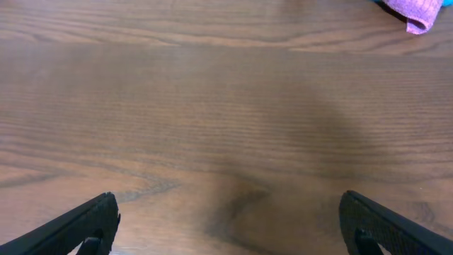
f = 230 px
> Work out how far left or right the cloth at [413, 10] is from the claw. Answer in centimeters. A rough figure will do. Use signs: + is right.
24
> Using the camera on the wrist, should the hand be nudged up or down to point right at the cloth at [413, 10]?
up
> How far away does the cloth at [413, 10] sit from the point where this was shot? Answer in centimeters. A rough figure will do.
29
